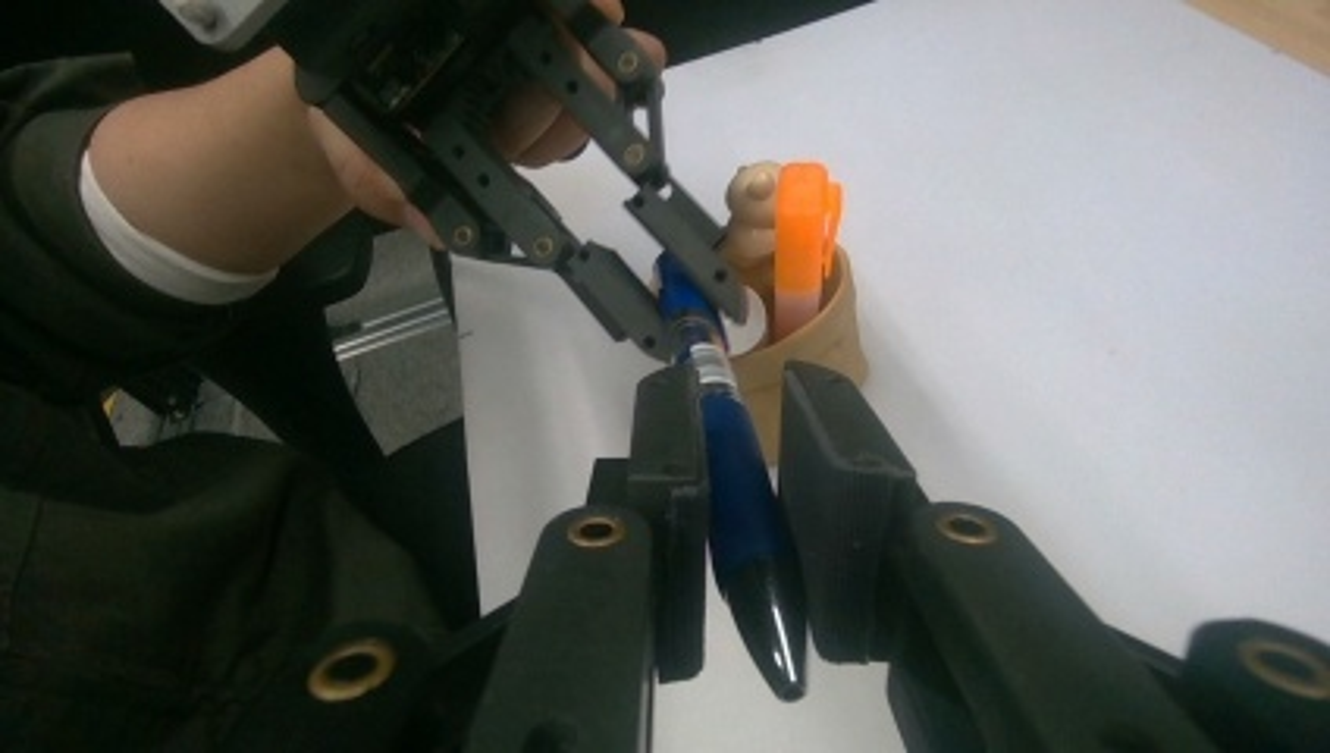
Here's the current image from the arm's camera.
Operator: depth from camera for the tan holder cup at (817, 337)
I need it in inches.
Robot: It's about 9.4 in away.
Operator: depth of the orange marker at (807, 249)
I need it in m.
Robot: The camera is 0.213 m from the orange marker at (807, 249).
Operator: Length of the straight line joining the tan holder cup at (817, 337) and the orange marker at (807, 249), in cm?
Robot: approx 3.7 cm
